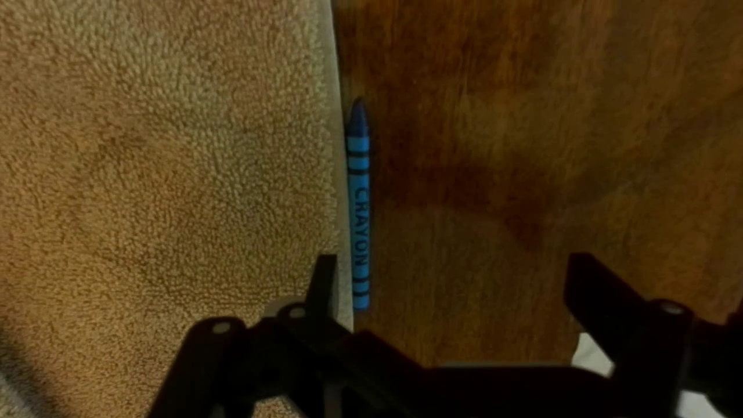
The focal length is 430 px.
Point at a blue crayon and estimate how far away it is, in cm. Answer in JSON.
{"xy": [357, 129], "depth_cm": 15.5}
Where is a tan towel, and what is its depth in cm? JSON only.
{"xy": [171, 135], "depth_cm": 15.7}
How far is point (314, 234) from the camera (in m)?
0.172
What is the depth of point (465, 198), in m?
0.166
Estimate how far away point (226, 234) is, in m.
0.172
